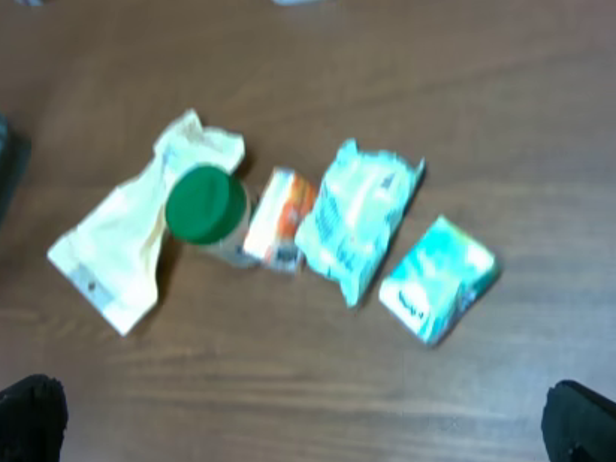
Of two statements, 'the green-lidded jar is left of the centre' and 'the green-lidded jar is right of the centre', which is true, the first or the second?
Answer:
the first
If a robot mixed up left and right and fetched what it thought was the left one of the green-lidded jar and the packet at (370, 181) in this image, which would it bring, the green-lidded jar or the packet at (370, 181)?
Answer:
the packet
